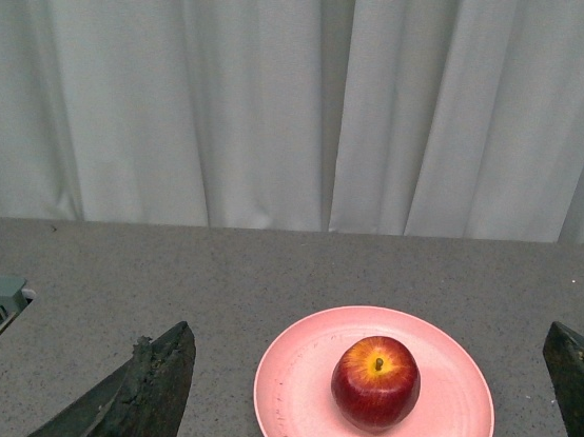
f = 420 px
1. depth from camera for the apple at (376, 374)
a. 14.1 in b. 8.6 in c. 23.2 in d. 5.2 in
a. 14.1 in
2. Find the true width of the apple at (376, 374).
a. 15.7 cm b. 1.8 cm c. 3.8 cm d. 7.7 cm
d. 7.7 cm
